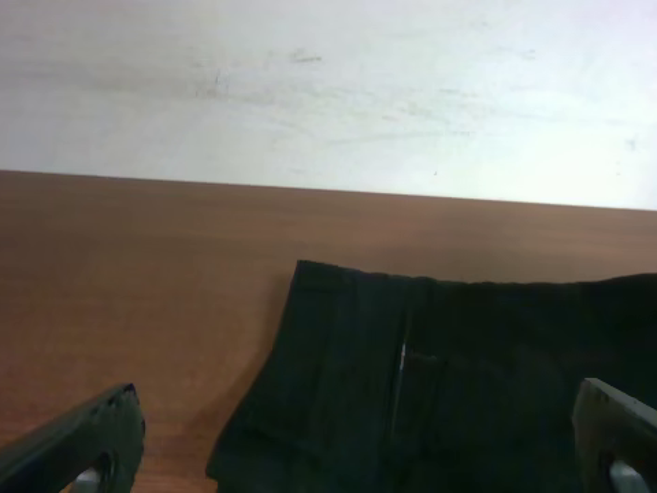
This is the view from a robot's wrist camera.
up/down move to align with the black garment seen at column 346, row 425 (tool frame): Down by 161 millimetres.
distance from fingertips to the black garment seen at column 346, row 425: 214 millimetres.
